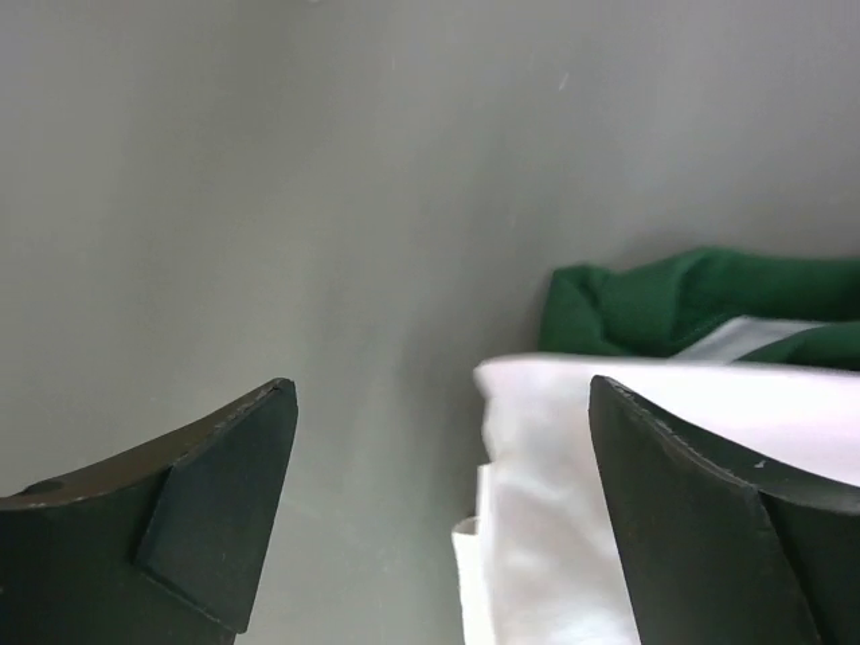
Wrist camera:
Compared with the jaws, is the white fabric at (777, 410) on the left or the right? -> Hmm, right.
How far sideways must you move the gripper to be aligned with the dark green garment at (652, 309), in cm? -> Maybe 7.3 cm right.
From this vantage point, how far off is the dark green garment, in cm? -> The camera is 18.0 cm from the dark green garment.
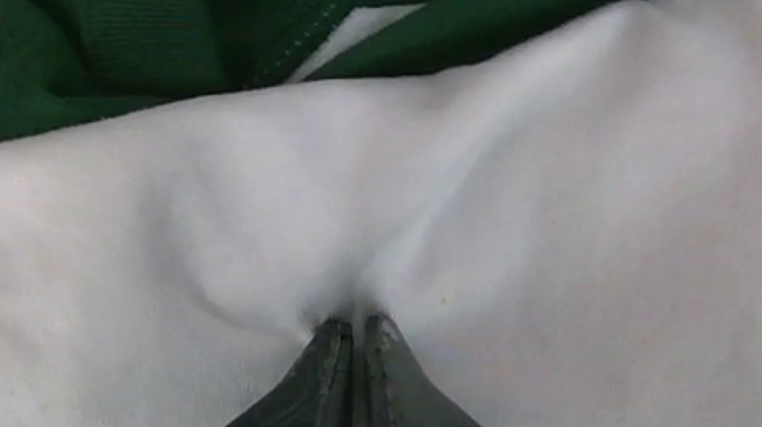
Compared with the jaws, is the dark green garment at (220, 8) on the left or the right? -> Hmm, left.
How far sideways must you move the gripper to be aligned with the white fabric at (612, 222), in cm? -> Maybe 4.4 cm right.
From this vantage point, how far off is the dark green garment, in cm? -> The camera is 13.9 cm from the dark green garment.
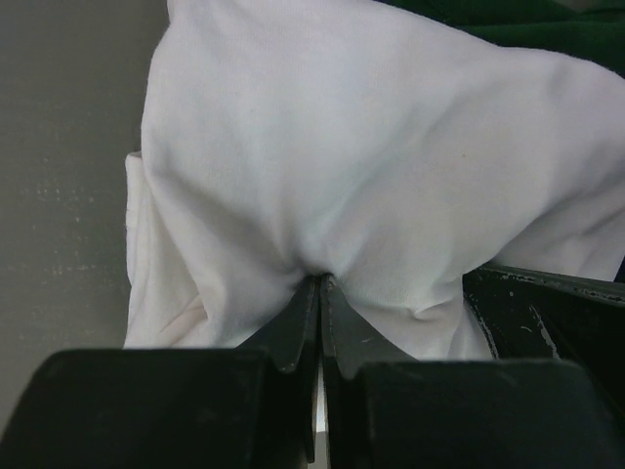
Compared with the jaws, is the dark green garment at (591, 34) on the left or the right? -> Hmm, right.
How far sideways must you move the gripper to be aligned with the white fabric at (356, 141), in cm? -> Maybe 1.1 cm right.
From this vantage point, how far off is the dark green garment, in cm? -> The camera is 13.9 cm from the dark green garment.
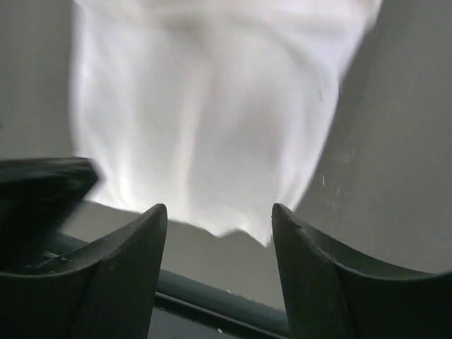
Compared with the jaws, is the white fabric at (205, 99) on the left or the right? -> Hmm, left.
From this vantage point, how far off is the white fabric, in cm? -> The camera is 20.8 cm from the white fabric.
